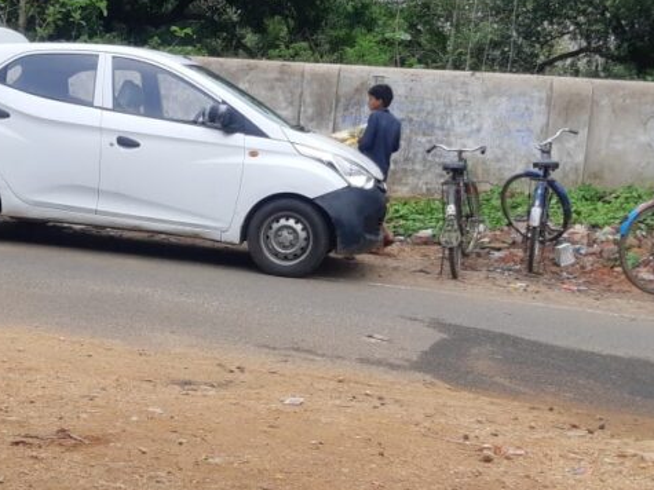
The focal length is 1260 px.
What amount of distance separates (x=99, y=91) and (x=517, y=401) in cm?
512

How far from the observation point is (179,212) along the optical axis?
10451mm

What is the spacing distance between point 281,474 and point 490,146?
1017 cm

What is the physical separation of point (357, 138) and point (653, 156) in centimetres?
363

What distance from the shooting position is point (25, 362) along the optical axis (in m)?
6.28

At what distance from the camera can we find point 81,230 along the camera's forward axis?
39.8ft

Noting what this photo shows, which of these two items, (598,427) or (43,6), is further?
(43,6)

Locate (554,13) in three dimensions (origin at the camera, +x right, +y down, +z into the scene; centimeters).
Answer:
(327, -335, 1842)

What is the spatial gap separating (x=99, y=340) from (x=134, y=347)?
257 mm

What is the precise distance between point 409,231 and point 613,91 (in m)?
2.95

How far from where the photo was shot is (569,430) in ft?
20.1

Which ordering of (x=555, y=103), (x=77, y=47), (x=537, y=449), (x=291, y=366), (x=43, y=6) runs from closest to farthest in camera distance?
(x=537, y=449), (x=291, y=366), (x=77, y=47), (x=555, y=103), (x=43, y=6)

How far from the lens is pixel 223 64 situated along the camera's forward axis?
48.0 ft

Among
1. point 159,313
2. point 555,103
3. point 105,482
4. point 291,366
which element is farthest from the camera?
point 555,103

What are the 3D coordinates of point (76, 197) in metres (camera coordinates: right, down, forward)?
(-2.13, -0.40, 10.57)

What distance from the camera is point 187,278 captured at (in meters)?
9.89

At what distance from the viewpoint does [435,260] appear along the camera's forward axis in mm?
12201

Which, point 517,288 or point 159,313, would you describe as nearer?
point 159,313

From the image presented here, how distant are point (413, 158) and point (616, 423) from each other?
814 centimetres

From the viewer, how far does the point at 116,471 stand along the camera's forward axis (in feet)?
14.7

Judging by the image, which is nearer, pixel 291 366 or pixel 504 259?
pixel 291 366

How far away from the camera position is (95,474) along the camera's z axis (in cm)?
444

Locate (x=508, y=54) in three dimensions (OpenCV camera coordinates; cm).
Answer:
(262, -276, 1839)
